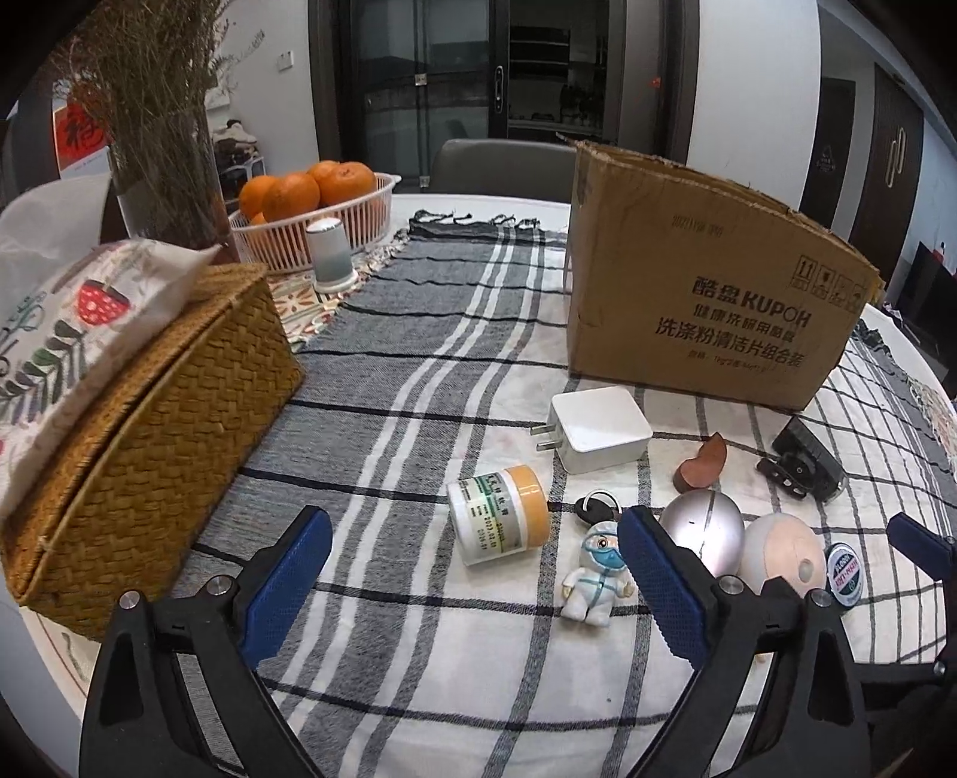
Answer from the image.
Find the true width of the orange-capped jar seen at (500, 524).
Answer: Probably around 4 centimetres.
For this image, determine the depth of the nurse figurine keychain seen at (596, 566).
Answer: The nurse figurine keychain seen at (596, 566) sits about 15 centimetres away.
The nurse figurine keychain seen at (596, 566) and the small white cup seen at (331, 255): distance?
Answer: Roughly 35 centimetres in a straight line.
